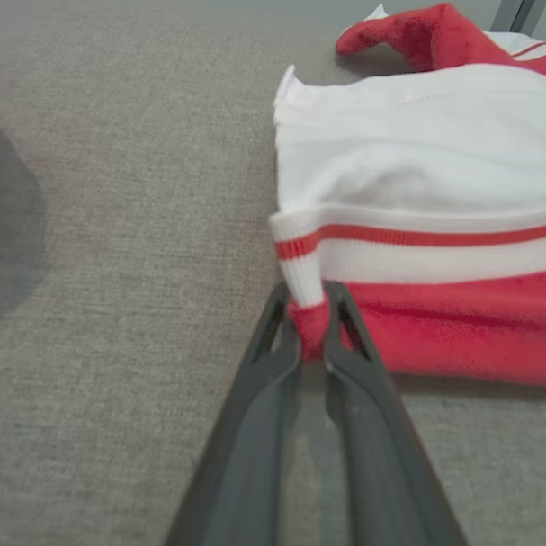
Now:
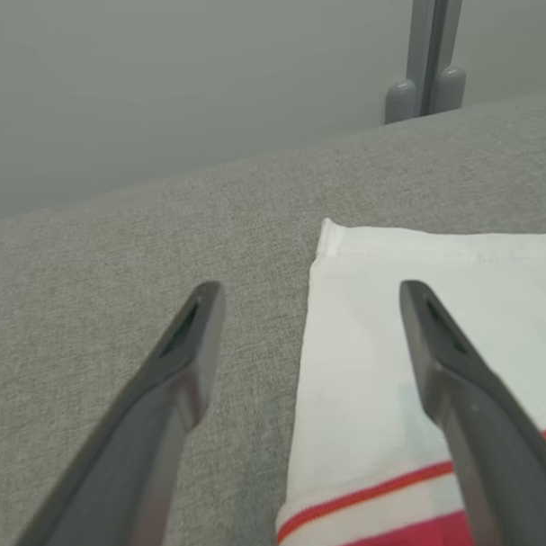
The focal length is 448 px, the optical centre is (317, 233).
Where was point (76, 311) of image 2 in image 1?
[227, 21]
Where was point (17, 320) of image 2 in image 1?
[186, 15]
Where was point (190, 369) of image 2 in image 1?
on the gripper
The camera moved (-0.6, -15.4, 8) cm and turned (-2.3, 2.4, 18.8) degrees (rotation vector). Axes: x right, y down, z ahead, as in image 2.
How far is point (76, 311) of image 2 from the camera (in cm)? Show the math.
Match in image 1: (227, 21)
Lens distortion: small
Without the rotation = (227, 21) rotated by (2.3, -2.4, -18.8) degrees = (137, 41)
Shift in y = 41 - 311 = -270 px
Pixels from centre = 41 - 233 = -192 px
Depth = (focal length * move down - pixels from centre * move ahead) / shift = (448 * (-15.4) - (-192) * 8) / (-270) = (-6899.2 - (-1536)) / (-270) = -5363.2 / (-270) = 19.9 cm
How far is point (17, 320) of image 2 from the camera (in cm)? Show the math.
Match in image 1: (186, 15)
Lens distortion: small
Without the rotation = (186, 15) rotated by (2.3, -2.4, -18.8) degrees = (94, 48)
Shift in y = 48 - 320 = -272 px
Pixels from centre = 48 - 233 = -185 px
Depth = (focal length * move down - pixels from centre * move ahead) / shift = (448 * (-15.4) - (-185) * 8) / (-272) = (-6899.2 - (-1480)) / (-272) = -5419.2 / (-272) = 19.9 cm
